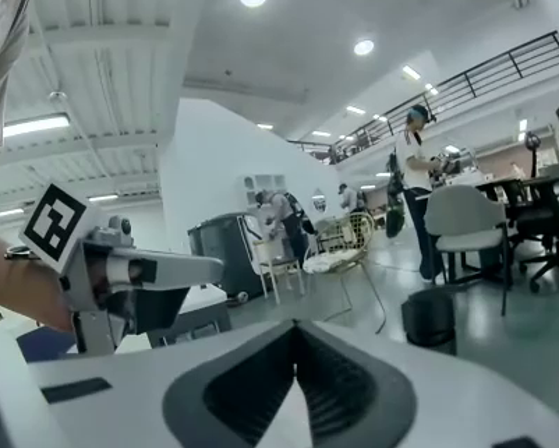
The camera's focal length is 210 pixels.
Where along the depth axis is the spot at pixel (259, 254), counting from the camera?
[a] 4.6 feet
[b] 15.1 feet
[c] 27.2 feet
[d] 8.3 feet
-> d
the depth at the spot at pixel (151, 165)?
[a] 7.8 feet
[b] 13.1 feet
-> b
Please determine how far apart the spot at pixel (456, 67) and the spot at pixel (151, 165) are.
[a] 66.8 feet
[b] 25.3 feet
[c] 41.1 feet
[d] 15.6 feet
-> b
